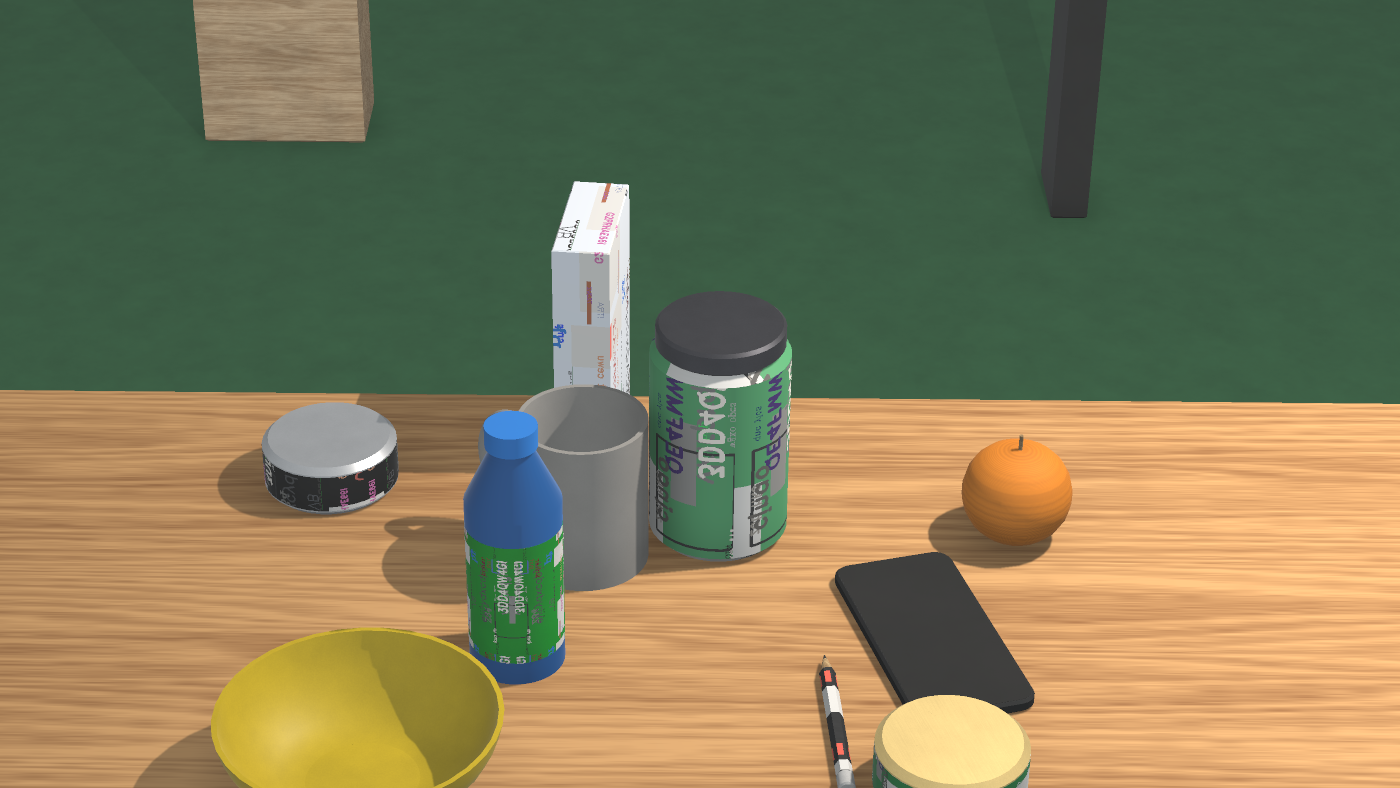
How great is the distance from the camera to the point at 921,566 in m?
1.694

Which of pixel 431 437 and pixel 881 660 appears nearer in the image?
pixel 881 660

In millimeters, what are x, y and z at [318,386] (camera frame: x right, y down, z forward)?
(-502, -10, 3664)

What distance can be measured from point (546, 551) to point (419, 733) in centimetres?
12.3

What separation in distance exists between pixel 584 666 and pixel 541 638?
0.132ft

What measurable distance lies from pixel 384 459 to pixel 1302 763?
1.943 ft

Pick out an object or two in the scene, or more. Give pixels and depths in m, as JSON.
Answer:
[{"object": "jar", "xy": [719, 425], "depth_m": 1.651}, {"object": "mug", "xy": [596, 479], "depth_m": 1.642}]

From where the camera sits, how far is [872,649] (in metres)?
1.632

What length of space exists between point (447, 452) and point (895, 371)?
194.8 cm

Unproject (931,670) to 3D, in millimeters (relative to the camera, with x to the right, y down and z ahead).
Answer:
(133, 159, 1606)

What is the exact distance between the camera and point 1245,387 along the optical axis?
3686mm

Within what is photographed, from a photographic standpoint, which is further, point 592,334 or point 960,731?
point 592,334

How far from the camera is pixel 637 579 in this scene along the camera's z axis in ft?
5.556

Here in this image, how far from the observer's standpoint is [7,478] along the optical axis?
1780 mm

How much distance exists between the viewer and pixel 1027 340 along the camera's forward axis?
148.99 inches

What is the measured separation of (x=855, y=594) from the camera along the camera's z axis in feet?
5.474

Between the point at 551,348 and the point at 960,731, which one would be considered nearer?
the point at 960,731

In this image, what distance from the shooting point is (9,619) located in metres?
1.652
